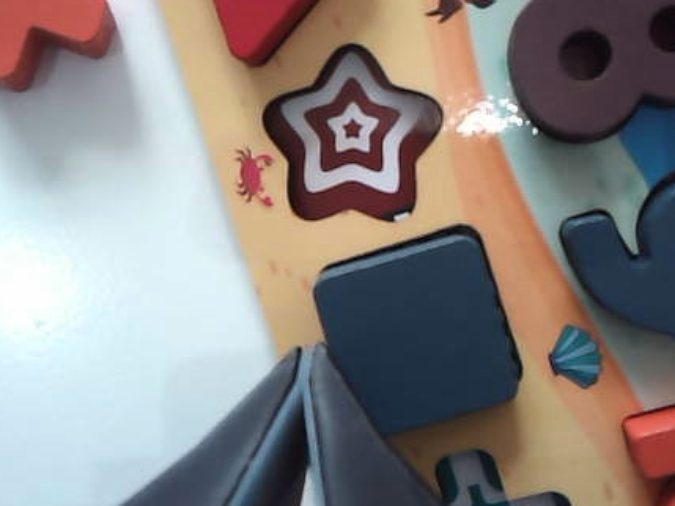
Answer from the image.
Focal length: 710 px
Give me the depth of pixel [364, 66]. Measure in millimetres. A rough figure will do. 139mm.
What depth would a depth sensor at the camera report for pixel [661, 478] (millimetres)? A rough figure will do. 137mm.
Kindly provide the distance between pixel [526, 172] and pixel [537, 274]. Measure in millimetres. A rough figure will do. 20mm.
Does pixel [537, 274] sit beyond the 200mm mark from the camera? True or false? False.
